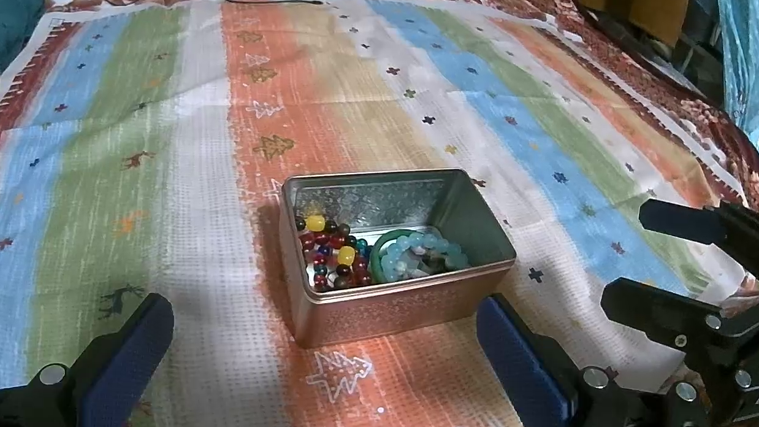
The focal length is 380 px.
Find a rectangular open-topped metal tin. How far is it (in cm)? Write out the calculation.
Pixel: (441, 200)
Edge pixels: (388, 172), (408, 329)
Size in pixels = √((408 - 388)² + (329 - 172)²) = 158 px
Physical size ≈ 11.1 cm
Depth = focal length · physical size / size in pixels = 380 · 11.1 / 158 = 26.7 cm
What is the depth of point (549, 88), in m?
0.574
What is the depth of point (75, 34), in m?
0.550
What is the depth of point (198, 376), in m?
0.202
